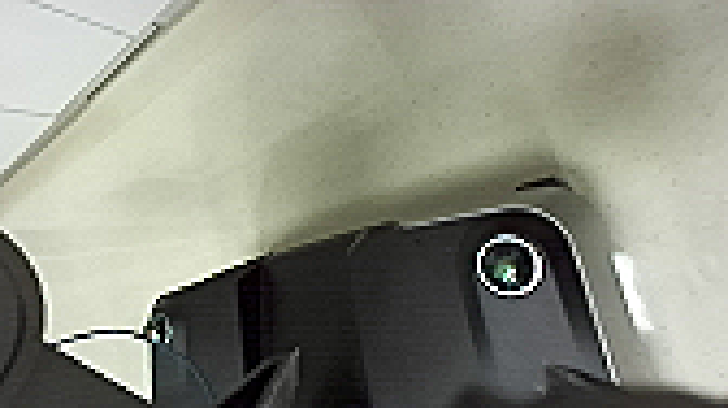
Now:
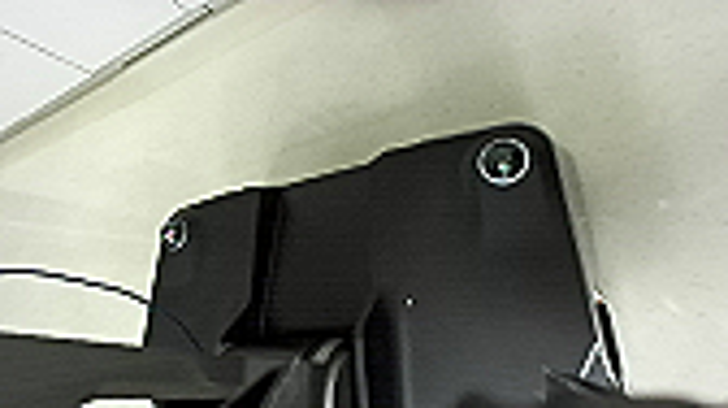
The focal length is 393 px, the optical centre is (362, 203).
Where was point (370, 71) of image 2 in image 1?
[345, 82]
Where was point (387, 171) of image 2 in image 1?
[369, 267]
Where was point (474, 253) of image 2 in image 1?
[483, 381]
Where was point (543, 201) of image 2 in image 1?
[563, 319]
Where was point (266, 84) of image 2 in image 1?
[236, 106]
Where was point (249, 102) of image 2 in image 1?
[222, 128]
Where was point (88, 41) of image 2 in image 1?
[42, 85]
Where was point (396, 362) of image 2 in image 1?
out of view
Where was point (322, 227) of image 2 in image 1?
[311, 315]
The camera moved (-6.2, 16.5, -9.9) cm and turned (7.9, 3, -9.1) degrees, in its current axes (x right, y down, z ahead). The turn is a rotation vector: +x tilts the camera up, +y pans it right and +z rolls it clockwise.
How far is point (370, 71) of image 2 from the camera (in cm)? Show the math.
Match in image 1: (345, 82)
Lens distortion: small
Without the rotation = (345, 82) rotated by (-7.9, -3, 9.1) degrees = (340, 136)
Parallax in y = 136 - 71 = 65 px
Pixels from centre = 136 - 203 = -67 px
Depth = (focal length * move down - pixels from centre * move ahead) / parallax = (393 * 16.5 - (-67) * (-9.9)) / 65 = (6484.5 - 663.3) / 65 = 5821.2 / 65 = 89.6 cm
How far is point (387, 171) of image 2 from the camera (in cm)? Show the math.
Match in image 1: (369, 267)
Lens distortion: small
Without the rotation = (369, 267) rotated by (-7.9, -3, 9.1) degrees = (333, 323)
Parallax in y = 323 - 171 = 152 px
Pixels from centre = 323 - 203 = 120 px
Depth = (focal length * move down - pixels from centre * move ahead) / parallax = (393 * 16.5 - 120 * (-9.9)) / 152 = (6484.5 - (-1188)) / 152 = 7672.5 / 152 = 50.5 cm
